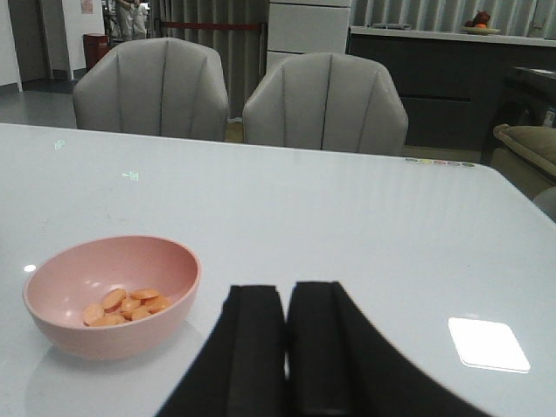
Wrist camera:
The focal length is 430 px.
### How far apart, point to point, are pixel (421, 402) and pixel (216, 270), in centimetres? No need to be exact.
about 42 cm

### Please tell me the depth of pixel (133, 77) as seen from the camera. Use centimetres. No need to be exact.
about 139 cm

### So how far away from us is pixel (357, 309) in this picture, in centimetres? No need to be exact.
about 10 cm

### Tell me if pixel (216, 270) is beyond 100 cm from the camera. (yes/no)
no

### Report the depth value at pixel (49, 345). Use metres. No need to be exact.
about 0.36 m

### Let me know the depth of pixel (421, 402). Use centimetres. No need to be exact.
about 7 cm

